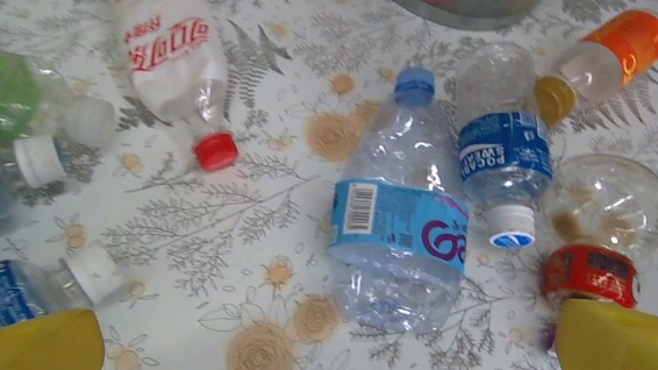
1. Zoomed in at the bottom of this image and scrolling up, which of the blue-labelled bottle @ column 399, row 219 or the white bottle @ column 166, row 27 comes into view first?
The blue-labelled bottle
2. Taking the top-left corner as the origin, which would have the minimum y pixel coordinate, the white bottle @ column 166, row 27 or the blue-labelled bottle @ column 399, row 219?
The white bottle
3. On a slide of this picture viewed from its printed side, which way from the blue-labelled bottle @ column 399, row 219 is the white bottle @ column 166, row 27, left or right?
Left
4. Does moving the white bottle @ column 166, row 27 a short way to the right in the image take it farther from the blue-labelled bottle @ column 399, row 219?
No
